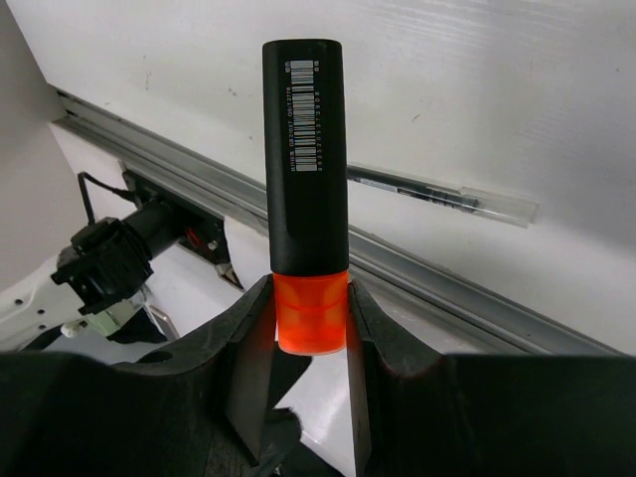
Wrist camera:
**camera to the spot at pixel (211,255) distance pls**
approximately 53.1 centimetres

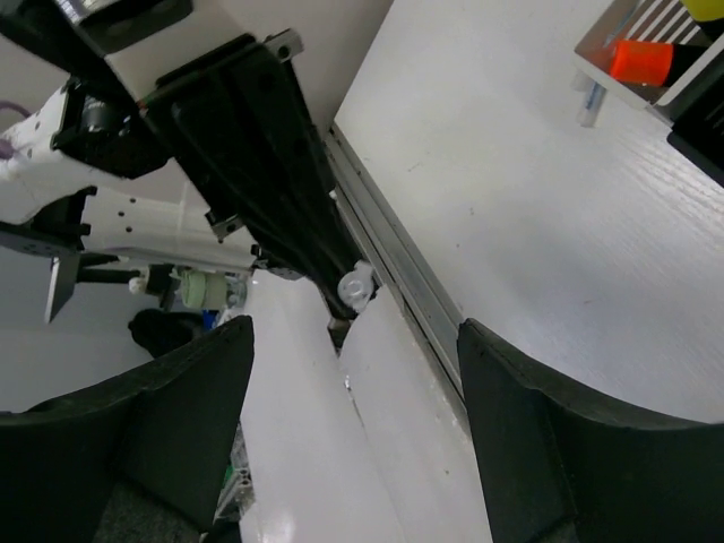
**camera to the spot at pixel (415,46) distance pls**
approximately 61.7 centimetres

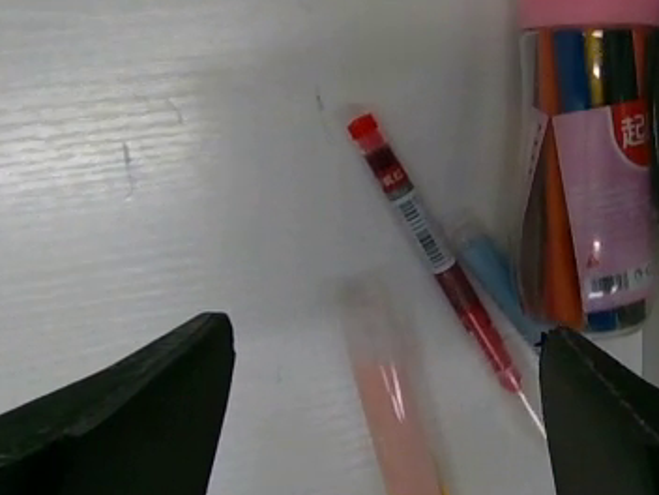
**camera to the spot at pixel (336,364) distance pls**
approximately 26.4 centimetres

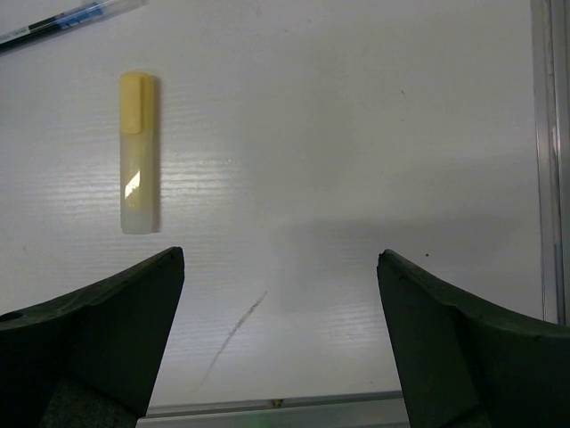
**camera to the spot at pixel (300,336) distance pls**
approximately 27.2 centimetres

